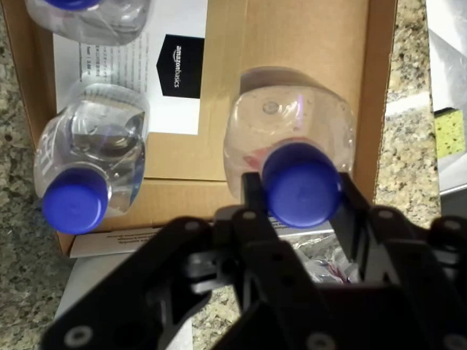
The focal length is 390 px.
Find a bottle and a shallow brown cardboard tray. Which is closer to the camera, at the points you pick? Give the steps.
Bottle: at (94, 139), depth ≈ 25.3 cm
Shallow brown cardboard tray: at (302, 20), depth ≈ 37.2 cm
Depths: 25.3 < 37.2
Answer: bottle
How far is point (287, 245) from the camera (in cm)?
10.4
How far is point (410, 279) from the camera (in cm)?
9.0
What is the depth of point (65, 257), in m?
0.43
